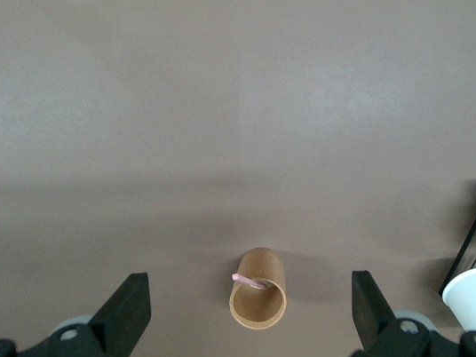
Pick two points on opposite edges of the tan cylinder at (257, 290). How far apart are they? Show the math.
Actual size ≈ 13.9 cm
Edge pixels: (257, 248), (257, 329)
Size in pixels = 329 − 248 = 81 px
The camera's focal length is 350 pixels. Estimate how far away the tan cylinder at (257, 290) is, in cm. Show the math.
Depth = focal length × actual size / size in pixels = 350 × 13.9 / 81 = 60.1 cm
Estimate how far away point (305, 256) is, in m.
0.618
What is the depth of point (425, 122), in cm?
59.9
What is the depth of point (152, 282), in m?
0.626
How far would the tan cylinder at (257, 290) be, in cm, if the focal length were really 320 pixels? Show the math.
Depth = focal length × actual size / size in pixels = 320 × 13.9 / 81 = 54.9 cm
